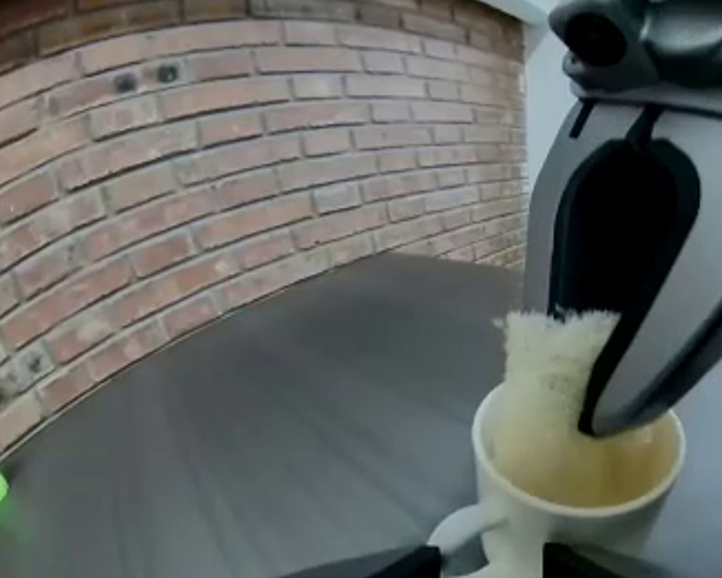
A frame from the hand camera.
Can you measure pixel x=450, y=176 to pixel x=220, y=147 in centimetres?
63.4 cm

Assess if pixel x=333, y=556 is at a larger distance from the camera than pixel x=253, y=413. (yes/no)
no

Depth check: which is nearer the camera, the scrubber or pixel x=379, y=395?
the scrubber

